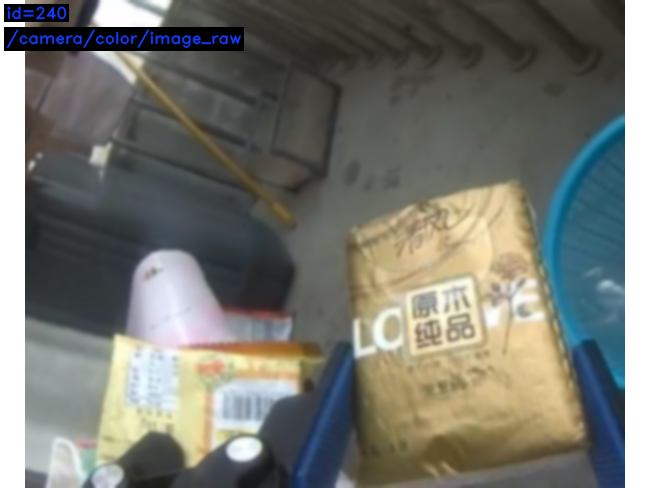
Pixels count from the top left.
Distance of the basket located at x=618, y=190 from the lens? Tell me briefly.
Roughly 39.9 cm.

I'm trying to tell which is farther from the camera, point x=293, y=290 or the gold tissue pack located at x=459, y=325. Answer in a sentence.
The farther one is point x=293, y=290.

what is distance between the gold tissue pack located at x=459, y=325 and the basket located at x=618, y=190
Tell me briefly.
roughly 38.1 cm

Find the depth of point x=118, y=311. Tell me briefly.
Close to 118.3 cm.

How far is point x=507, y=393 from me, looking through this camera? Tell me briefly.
Depth: 9.9 cm.

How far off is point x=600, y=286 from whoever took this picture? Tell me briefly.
Depth: 38.1 cm.

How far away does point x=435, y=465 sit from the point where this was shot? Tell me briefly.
Looks like 9.8 cm.

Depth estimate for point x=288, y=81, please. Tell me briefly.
136.4 cm, roughly.

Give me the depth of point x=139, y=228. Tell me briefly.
Maybe 115.6 cm.

